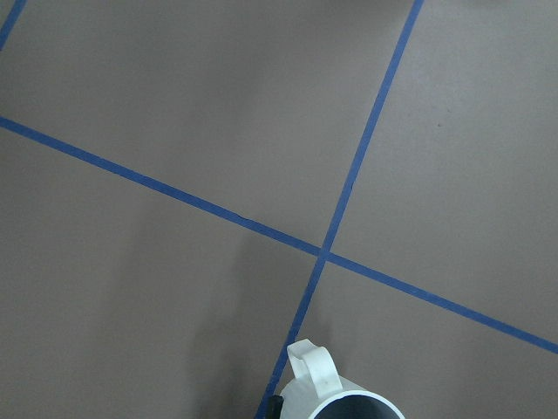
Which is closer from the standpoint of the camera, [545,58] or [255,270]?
[255,270]

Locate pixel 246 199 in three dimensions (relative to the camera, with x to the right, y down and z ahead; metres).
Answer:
(-0.035, -0.013, 0.434)

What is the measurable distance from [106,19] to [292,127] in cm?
23.0

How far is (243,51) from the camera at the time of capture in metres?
0.447

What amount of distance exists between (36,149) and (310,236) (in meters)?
0.299

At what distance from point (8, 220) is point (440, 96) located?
0.484m

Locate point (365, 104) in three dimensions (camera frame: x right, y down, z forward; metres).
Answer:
(0.097, -0.121, 0.456)

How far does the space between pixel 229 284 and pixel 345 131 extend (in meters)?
0.209

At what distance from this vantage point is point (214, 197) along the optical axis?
1.414 feet

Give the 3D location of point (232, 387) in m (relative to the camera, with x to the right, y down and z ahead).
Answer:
(-0.048, 0.180, 0.417)

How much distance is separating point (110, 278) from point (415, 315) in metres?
0.325

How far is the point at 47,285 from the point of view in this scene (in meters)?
0.407

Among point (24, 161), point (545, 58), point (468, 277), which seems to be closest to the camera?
point (24, 161)

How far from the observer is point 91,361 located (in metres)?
0.405

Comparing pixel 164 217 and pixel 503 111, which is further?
pixel 503 111

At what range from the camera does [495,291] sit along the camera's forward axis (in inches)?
17.84

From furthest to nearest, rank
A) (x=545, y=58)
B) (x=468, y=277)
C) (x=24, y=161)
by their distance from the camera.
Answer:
1. (x=545, y=58)
2. (x=468, y=277)
3. (x=24, y=161)

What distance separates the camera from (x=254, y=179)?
1.432 feet

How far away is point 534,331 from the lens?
17.87 inches

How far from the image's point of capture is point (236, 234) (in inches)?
16.93

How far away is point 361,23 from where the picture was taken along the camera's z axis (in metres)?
0.463

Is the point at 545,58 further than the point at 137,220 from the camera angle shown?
Yes

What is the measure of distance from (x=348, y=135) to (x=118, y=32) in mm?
273
